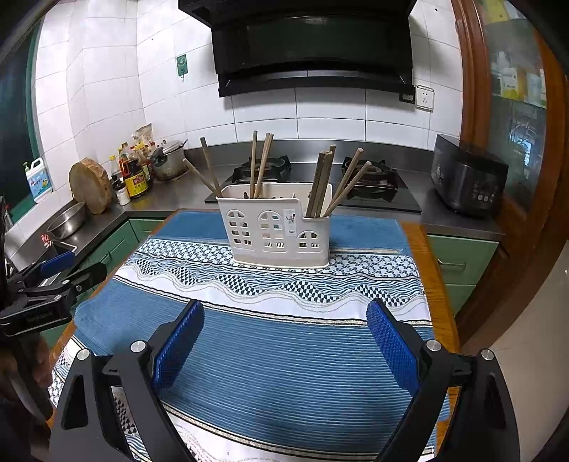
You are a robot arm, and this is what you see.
the black appliance at (467, 175) camera distance ... 48.5 cm.
the white plastic utensil holder breadth ... 18.6 cm.
3D dist the white plastic utensil holder at (269, 231) to the black appliance at (467, 175) ... 64.1 cm.
